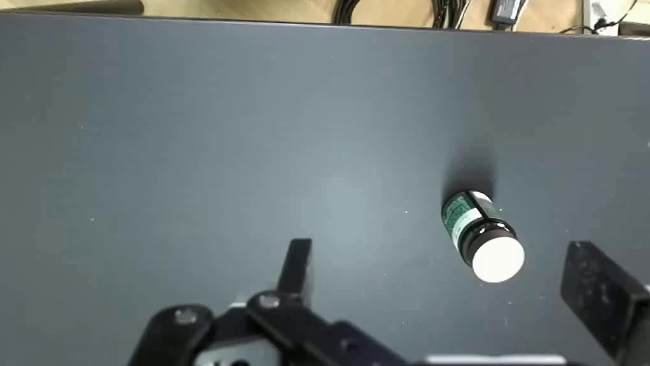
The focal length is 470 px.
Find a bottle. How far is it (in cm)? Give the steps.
Position in the image: (476, 225)
Endpoints: (459, 253), (503, 220)
Size in the image = √((503 - 459)² + (253 - 220)²) = 55 px
True size ≈ 5.9 cm
Distance = focal length · true size / size in the image = 470 · 5.9 / 55 = 50.4 cm
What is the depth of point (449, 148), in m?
0.555
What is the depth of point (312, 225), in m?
0.584
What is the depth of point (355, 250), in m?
0.606
